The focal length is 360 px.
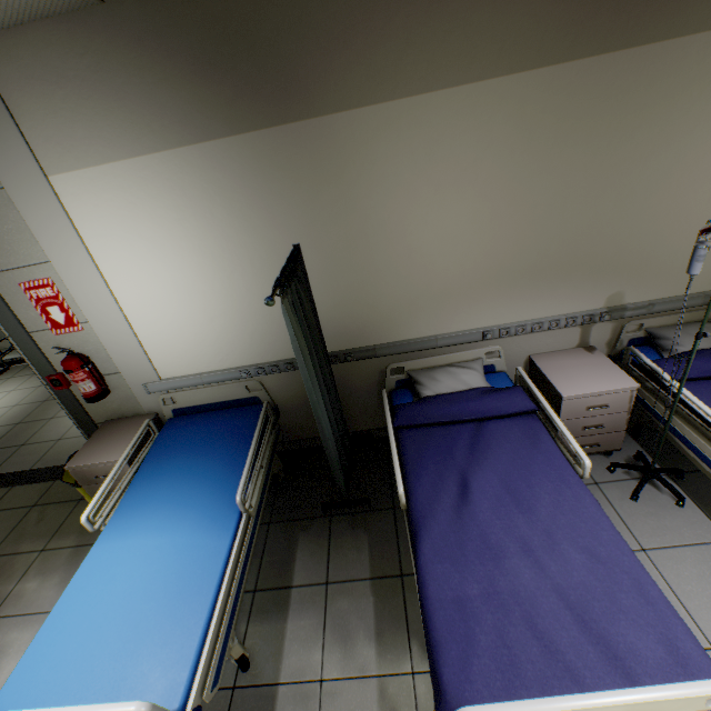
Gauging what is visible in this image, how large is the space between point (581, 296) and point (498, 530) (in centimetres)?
190

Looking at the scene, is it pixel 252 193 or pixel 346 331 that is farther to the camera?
pixel 346 331

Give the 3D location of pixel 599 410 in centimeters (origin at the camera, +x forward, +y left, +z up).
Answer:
(254, -174, -39)

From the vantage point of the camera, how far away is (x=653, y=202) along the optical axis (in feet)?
7.81

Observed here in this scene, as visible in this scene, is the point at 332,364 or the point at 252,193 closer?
the point at 252,193

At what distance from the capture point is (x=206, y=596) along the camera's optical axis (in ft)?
6.14

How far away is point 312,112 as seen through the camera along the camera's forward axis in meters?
2.11

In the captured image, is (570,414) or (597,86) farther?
(570,414)

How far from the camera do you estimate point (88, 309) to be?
273 cm

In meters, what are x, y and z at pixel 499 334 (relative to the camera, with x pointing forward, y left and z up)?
(2.83, -1.14, 0.16)

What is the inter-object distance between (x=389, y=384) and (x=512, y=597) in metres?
1.68

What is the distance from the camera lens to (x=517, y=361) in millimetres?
3023

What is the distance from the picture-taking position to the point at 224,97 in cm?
207

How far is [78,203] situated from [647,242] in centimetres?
391

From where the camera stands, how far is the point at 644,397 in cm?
260

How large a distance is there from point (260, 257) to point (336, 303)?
0.64 meters

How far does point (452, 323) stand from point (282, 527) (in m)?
2.09

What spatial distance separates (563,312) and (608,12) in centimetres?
176

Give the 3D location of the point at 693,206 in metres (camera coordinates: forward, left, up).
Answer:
(2.39, -2.28, 1.01)

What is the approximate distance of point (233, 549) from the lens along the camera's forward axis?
6.94 ft

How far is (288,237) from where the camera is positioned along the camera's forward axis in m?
2.48
